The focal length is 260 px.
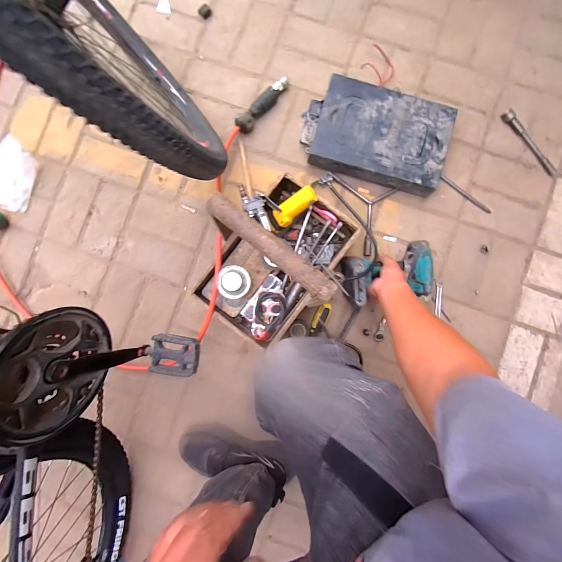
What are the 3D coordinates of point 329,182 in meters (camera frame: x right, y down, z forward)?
(0.123, -0.248, 0.668)

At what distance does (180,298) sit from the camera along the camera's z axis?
0.678m

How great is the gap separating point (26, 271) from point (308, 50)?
93.6cm

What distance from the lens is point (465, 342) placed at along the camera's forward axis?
1.099 feet

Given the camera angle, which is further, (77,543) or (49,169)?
(49,169)

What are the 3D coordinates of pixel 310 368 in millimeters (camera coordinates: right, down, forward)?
(41, 124, 375)

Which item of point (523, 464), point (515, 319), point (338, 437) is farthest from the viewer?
point (515, 319)

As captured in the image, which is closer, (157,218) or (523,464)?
(523,464)

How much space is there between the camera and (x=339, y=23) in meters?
0.697

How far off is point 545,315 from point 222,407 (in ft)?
2.754

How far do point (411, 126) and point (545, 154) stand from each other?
14.61 inches

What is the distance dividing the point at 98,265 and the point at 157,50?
58.5 cm

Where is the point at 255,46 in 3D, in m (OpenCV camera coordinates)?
(-0.066, -0.620, 0.701)

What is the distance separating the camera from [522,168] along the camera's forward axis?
669mm

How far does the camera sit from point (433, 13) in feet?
2.268

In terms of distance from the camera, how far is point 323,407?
0.347 m

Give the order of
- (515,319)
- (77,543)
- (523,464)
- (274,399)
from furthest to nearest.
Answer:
(515,319) > (77,543) > (274,399) > (523,464)

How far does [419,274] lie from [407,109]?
15.46 inches

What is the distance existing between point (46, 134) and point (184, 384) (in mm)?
737

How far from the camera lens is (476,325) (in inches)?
25.90

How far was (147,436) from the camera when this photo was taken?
2.197 feet

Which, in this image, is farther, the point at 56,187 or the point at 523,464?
the point at 56,187

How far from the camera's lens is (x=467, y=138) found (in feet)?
2.255
